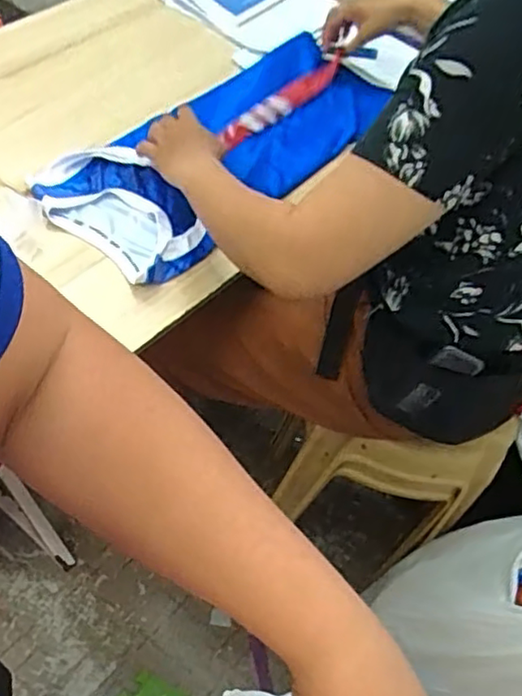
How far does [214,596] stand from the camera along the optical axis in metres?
0.28

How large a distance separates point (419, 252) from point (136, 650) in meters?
0.84

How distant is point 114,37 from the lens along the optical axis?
1155 millimetres

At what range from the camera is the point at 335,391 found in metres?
0.91

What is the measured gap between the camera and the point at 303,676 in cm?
27.4

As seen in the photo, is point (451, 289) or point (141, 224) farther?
point (141, 224)

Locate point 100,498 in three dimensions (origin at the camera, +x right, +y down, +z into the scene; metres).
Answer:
(-0.076, 0.072, 0.273)

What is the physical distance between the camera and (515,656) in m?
0.76

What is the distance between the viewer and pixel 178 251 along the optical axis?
86.2 centimetres

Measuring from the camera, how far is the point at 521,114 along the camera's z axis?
2.142 feet

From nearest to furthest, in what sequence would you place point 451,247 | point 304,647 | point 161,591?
1. point 304,647
2. point 451,247
3. point 161,591

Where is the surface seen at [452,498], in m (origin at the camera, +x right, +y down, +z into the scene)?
(0.300, 0.256, 1.035)

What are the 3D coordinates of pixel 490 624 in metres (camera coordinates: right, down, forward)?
(0.294, 0.365, 0.800)

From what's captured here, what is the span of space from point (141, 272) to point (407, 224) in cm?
32.3

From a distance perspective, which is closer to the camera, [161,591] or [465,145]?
[465,145]

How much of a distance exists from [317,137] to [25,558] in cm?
92.3

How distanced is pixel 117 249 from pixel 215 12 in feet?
1.97

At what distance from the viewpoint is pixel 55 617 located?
1.08 m

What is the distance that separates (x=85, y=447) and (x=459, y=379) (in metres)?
0.62

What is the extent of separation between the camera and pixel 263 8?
128.7cm

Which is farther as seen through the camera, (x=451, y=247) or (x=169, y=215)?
(x=169, y=215)

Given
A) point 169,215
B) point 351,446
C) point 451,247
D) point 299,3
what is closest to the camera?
point 451,247

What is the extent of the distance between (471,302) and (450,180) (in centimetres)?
17.4
